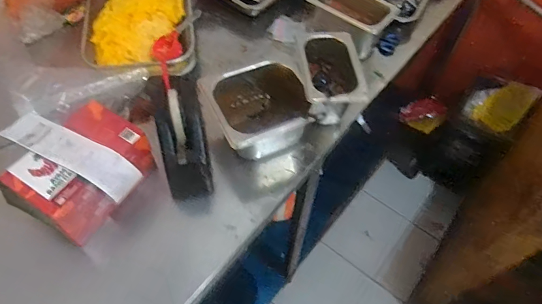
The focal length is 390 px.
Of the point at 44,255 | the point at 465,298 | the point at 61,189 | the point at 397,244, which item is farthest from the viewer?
the point at 397,244

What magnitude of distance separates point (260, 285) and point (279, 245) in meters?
0.136

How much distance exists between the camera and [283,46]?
2.941 ft

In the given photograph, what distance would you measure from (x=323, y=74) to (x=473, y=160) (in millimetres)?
935

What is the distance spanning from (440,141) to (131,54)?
1.250 metres

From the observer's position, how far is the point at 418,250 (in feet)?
4.956

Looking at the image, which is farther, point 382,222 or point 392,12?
point 382,222

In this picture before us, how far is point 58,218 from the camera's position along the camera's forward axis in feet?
1.742

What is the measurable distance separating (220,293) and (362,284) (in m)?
0.554

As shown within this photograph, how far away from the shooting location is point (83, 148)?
0.572 metres

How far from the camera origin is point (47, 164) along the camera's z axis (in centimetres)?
56.4

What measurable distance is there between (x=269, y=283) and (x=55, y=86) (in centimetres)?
85.7

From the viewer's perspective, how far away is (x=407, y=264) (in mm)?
1507

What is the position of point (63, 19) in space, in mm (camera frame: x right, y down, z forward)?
(-447, -285, 868)

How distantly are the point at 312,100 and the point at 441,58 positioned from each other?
3.646 ft

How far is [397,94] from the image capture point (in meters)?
1.658

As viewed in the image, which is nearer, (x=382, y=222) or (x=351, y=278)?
(x=351, y=278)

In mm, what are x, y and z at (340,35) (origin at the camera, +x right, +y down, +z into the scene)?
(132, -220, 750)

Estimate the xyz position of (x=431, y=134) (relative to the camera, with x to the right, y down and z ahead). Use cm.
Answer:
(66.2, -7.3, 161.1)

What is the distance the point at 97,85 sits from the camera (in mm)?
674

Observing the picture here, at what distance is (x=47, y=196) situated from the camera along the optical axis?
1.761 ft

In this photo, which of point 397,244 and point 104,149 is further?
point 397,244

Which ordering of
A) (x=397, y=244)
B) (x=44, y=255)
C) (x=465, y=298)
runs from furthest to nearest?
(x=397, y=244)
(x=465, y=298)
(x=44, y=255)
